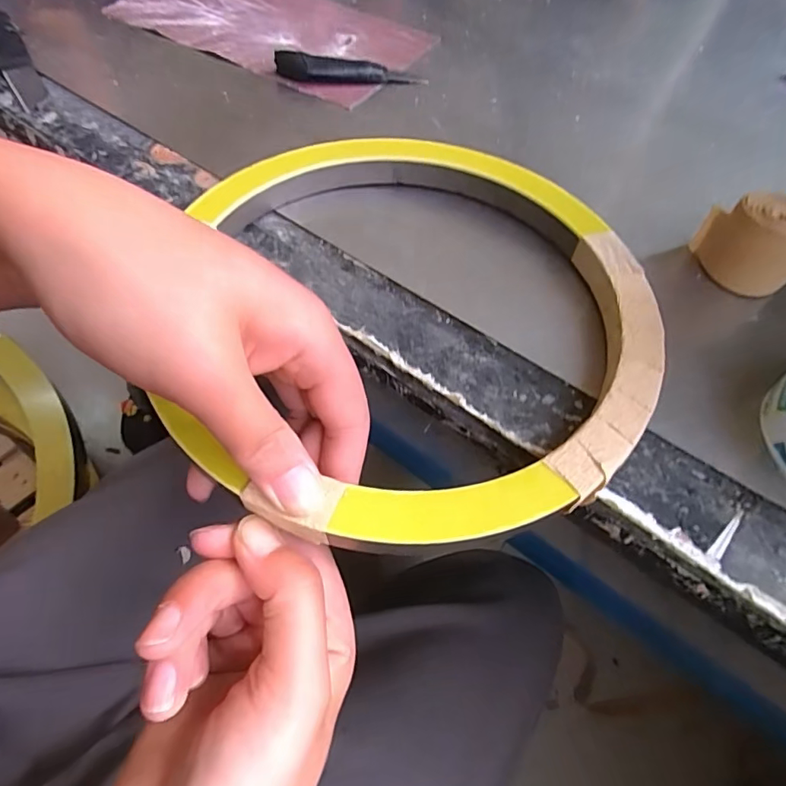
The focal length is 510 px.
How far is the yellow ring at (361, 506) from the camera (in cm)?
23.2
